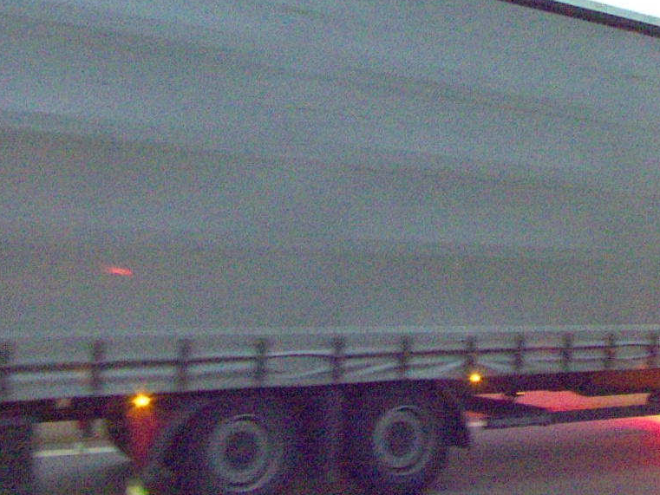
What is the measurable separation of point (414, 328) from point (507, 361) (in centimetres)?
93

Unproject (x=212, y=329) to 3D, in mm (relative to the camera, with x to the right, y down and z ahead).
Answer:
(-773, 534, 5719)

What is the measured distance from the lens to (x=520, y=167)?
6.99m

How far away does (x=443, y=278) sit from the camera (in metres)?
6.61

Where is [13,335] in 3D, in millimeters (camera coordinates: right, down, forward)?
(-1876, 505, 5165)

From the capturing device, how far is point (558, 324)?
7.12 meters

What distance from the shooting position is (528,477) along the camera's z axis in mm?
7150

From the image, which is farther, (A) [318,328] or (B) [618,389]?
(B) [618,389]

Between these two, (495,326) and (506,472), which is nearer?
(495,326)

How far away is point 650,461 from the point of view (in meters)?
8.25

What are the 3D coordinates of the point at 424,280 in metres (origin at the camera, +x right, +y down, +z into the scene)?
(0.73, 0.25, 6.53)

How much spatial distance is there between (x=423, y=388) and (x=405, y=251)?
1.29m

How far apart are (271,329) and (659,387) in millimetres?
4658

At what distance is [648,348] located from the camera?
24.9 ft

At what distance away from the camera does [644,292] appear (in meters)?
7.65

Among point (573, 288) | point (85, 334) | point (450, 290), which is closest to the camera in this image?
point (85, 334)

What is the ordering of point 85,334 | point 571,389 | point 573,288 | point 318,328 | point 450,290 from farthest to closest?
point 571,389 → point 573,288 → point 450,290 → point 318,328 → point 85,334

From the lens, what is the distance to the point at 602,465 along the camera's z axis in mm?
7918

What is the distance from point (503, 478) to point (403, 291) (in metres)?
1.98

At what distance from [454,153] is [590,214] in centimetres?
151

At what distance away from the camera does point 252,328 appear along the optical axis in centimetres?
584

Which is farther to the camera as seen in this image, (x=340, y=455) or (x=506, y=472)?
(x=340, y=455)

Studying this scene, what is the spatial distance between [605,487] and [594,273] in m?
1.76
